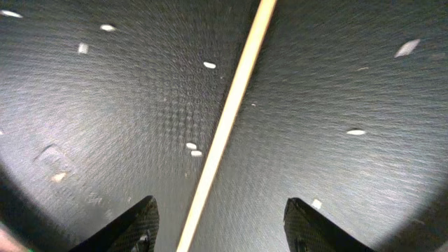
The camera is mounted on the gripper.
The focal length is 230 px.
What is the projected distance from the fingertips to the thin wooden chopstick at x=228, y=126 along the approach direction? Something like 0.059 m.
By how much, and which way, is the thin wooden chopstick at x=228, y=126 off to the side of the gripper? Roughly 0.003 m to the right for the thin wooden chopstick at x=228, y=126.
